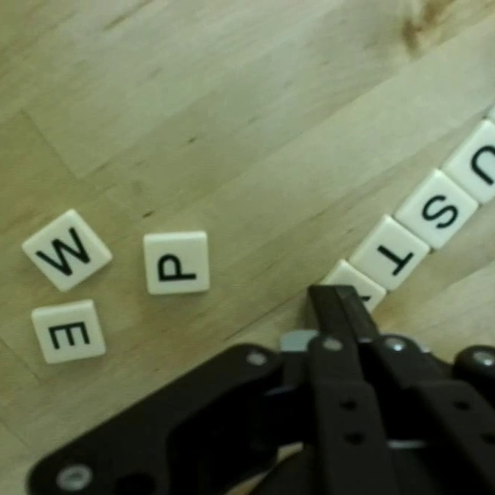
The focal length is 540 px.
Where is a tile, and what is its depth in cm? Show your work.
Location: (65, 249)
Opposite edges: (41, 270), (95, 231)
Size in pixels = sqrt((95 - 41)^2 + (270 - 231)^2) = 67 px
Actual size: about 2.0 cm
Distance from the camera = focal length * actual size / size in pixels = 540 * 2.0 / 67 = 16.1 cm
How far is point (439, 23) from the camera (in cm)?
14.4
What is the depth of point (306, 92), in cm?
14.8
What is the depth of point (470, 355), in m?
0.12
